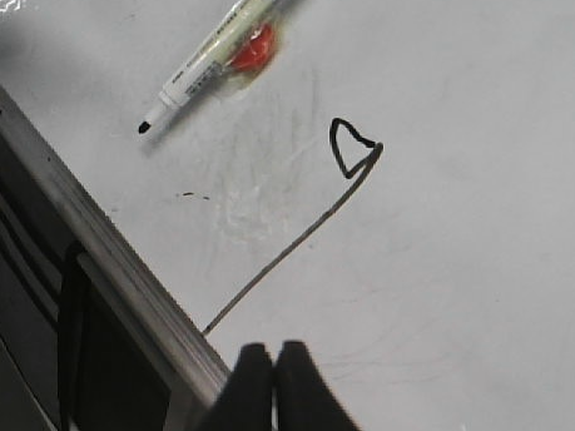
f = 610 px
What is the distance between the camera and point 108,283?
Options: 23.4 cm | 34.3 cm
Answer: 34.3 cm
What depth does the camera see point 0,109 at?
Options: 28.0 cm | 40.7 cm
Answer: 40.7 cm
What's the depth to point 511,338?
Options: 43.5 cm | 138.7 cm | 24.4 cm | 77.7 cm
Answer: 24.4 cm
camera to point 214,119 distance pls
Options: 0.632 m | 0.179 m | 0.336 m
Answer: 0.336 m
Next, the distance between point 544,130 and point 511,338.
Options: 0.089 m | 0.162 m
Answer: 0.089 m
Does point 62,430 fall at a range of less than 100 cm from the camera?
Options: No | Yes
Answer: Yes
